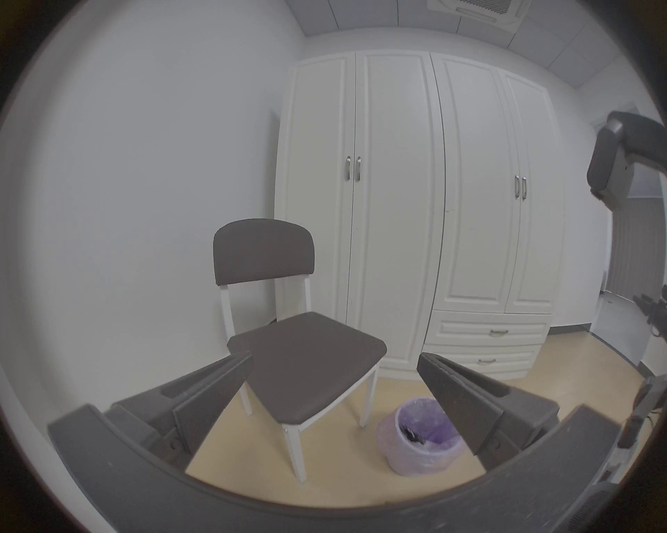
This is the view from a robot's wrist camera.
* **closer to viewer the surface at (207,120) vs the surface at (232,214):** The surface at (207,120)
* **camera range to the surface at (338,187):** 0.766 m
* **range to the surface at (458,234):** 0.672 m
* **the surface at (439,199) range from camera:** 0.667 m
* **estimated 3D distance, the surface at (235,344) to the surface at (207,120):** 0.909 m
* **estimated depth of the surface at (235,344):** 0.475 m
